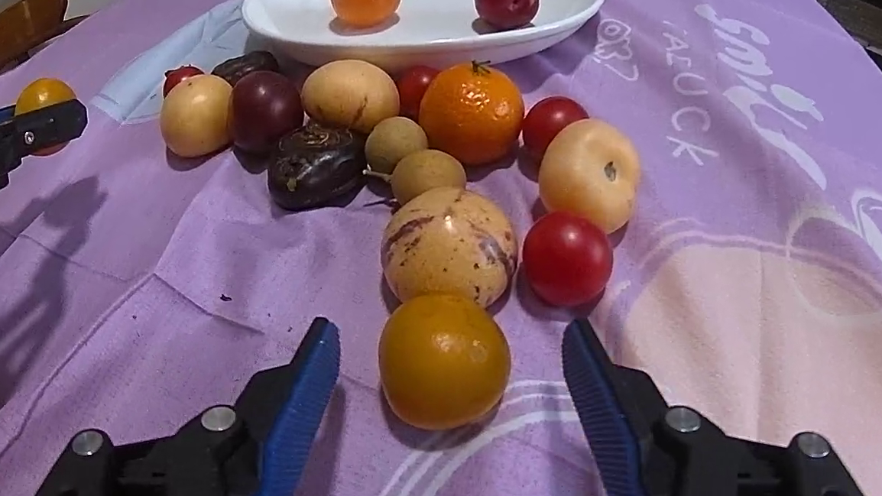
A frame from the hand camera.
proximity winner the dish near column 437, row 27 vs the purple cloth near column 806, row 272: The purple cloth
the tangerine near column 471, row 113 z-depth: 19 centimetres
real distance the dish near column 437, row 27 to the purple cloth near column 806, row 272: 27 centimetres
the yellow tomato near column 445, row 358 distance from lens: 11 centimetres
